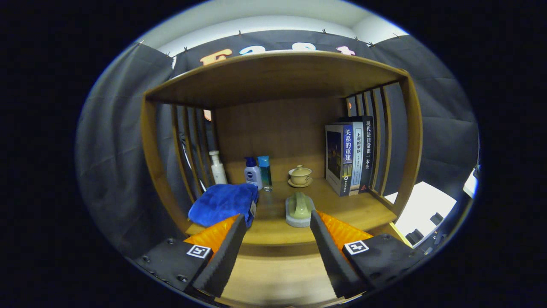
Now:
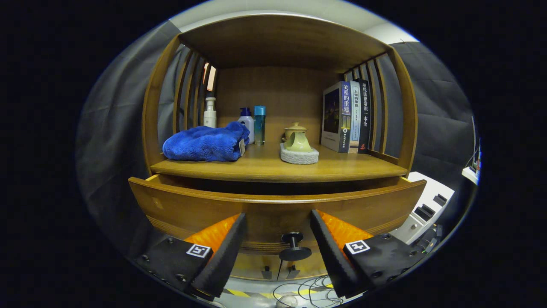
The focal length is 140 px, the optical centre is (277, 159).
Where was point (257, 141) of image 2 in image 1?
[265, 187]
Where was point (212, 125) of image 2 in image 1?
[222, 179]
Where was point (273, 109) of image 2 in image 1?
[276, 146]
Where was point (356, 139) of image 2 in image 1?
[357, 183]
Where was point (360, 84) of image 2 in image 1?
[364, 123]
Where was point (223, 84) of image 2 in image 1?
[222, 126]
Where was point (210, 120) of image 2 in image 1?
[219, 175]
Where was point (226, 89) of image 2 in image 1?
[226, 132]
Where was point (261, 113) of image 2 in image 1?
[266, 164]
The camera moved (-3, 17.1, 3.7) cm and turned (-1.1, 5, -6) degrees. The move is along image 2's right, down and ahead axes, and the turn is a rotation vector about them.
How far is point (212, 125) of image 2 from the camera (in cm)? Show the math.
Match in image 1: (222, 179)
Lens distortion: too large to triangulate
Estimated depth ≈ 42.4 cm
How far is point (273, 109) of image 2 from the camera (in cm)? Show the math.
Match in image 1: (276, 146)
Lens distortion: too large to triangulate
Estimated depth ≈ 52.5 cm
